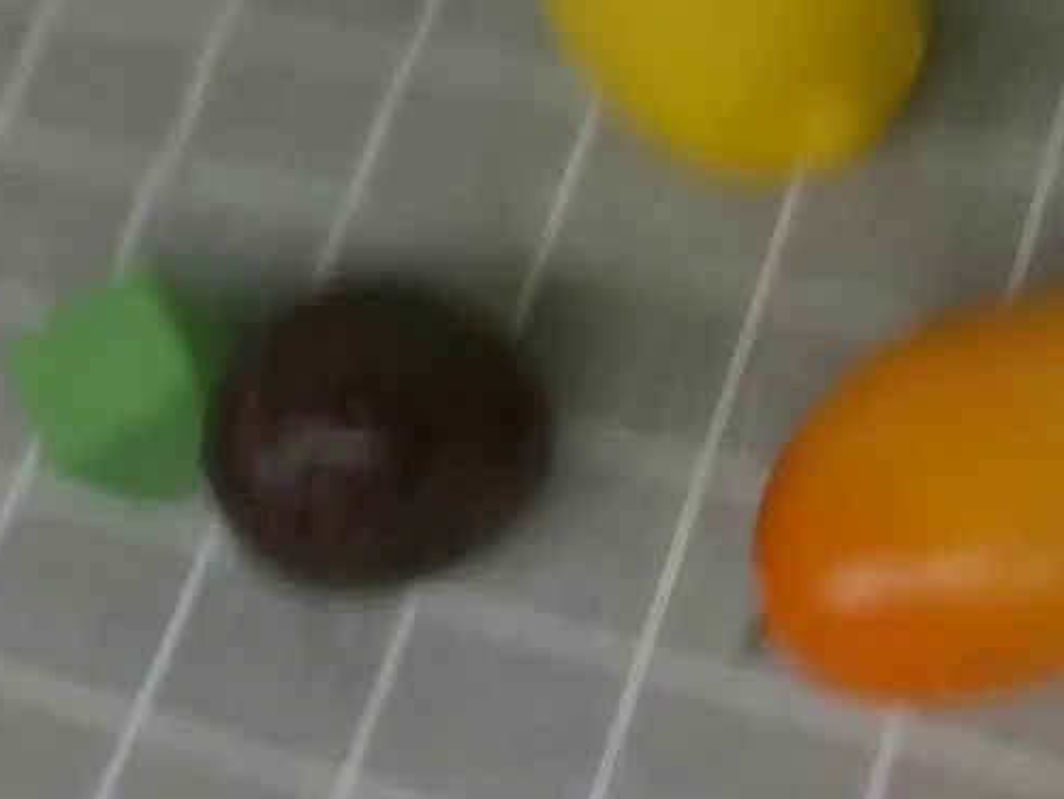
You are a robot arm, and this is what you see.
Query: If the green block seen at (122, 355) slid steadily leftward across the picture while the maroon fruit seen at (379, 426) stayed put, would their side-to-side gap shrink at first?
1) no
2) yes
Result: 1
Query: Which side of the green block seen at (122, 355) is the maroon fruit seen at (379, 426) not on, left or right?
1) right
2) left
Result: 2
